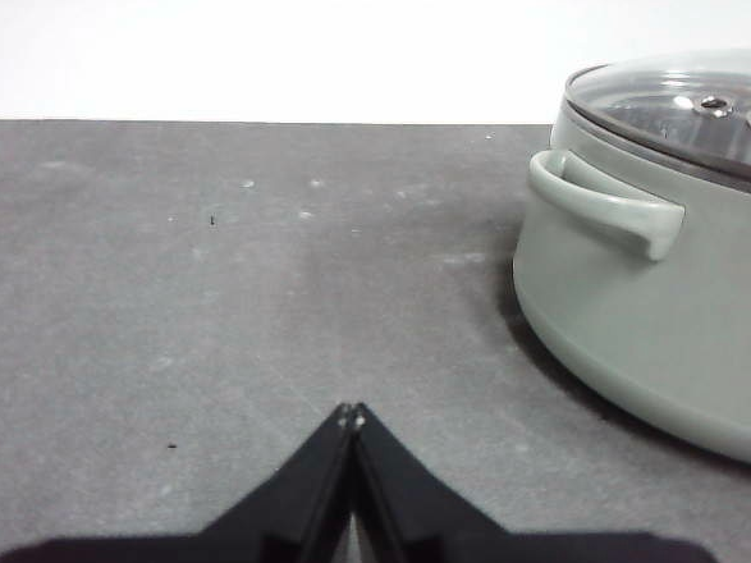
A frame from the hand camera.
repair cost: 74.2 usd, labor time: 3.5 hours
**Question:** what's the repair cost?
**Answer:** 74.2 usd

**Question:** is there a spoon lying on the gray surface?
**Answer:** no, there's no spoon on the surface.

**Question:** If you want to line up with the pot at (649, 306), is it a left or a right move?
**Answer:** right

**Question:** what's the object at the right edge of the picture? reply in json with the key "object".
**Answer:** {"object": "pot"}

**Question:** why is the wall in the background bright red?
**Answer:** it's actually white

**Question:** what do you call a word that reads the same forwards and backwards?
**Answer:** a palindrome

